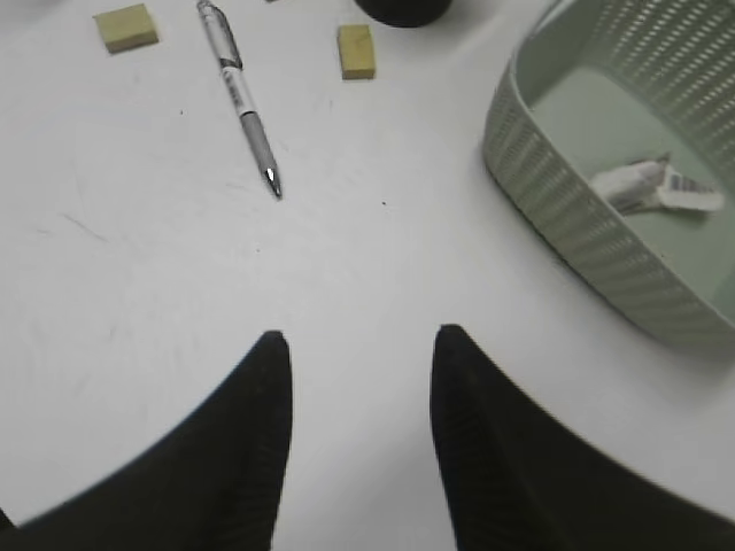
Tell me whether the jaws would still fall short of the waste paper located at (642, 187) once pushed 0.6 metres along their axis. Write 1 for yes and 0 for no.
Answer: 0
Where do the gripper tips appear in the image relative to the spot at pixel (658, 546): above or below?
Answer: Above
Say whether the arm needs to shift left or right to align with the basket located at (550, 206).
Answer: Right
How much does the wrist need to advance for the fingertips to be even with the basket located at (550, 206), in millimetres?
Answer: 194 millimetres
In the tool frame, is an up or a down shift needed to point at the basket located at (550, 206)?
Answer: Down
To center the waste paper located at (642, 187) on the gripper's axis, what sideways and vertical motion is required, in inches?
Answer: 6.9 inches right, 1.3 inches down
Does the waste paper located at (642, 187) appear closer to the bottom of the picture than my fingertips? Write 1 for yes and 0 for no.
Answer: 0
